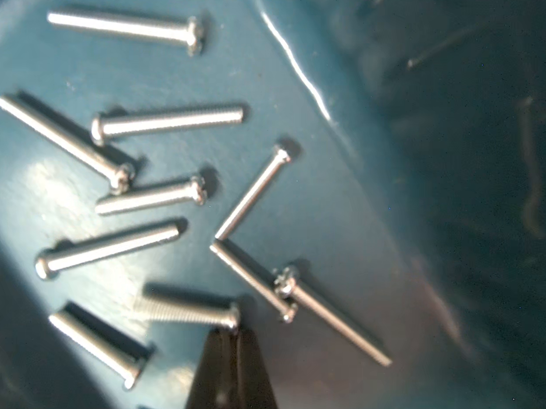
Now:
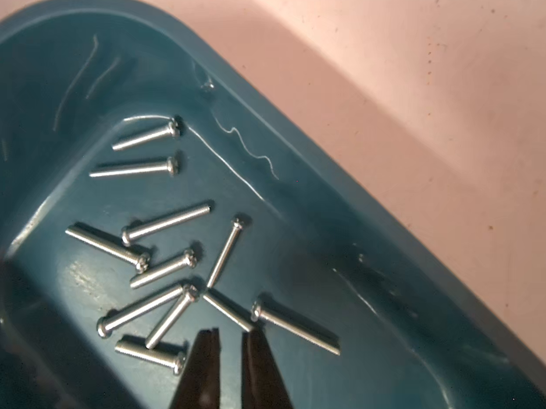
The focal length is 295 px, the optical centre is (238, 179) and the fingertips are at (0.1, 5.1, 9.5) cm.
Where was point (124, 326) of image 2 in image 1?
[79, 268]
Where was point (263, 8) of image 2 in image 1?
out of view
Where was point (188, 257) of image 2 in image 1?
[195, 187]
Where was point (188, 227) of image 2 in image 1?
[202, 138]
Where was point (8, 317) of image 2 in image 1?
out of view
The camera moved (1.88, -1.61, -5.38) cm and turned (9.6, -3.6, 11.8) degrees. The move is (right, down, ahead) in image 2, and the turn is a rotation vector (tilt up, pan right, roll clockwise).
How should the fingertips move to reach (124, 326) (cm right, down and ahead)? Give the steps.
Same point in image 1: (79, 268)
Lens distortion: small, but non-square pixels can throw off triangulation
Depth by eye ≈ 14.3 cm
Right of the camera ≈ -5.5 cm
Down from the camera ≈ 6.6 cm
From the fingertips = (right, down, depth) - fingertips = (-5.5, 6.6, 14.3) - (0.1, 5.1, 9.5) = (-5.6, 1.5, 4.8) cm
Between the fingers? no
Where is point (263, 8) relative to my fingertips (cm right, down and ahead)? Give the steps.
Same point in image 1: out of view, so can't triangulate
Depth by eye ≈ 15.0 cm
Right of the camera ≈ 1.3 cm
Down from the camera ≈ -8.1 cm
From the fingertips = (right, down, depth) - fingertips = (1.3, -8.1, 15.0) - (0.1, 5.1, 9.5) = (1.2, -13.2, 5.5) cm
Between the fingers? no
